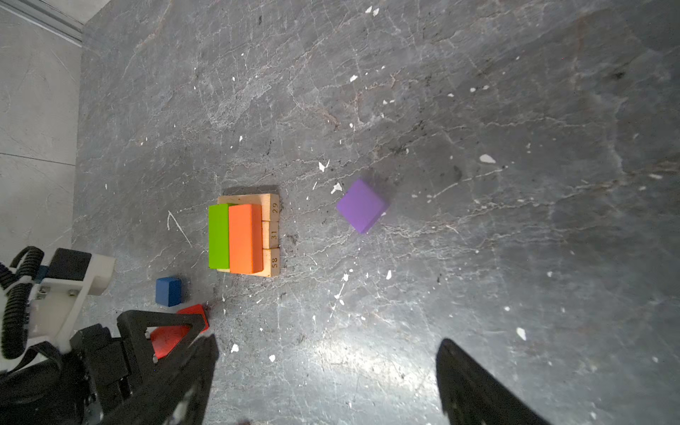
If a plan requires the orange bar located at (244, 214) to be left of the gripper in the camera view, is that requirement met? yes
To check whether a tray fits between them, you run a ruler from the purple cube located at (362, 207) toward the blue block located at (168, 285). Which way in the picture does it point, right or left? left
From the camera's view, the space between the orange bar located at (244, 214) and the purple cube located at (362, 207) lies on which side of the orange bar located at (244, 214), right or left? right
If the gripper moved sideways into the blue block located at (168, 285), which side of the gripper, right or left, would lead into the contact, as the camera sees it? left
